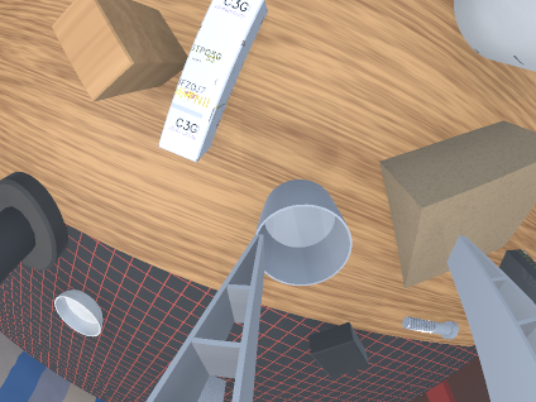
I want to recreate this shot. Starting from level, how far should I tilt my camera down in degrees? 64
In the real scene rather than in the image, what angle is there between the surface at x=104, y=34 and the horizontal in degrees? 1
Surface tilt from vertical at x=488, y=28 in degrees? 6
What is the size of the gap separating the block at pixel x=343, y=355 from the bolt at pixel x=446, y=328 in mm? 42
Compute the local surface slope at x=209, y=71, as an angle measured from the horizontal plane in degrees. 0
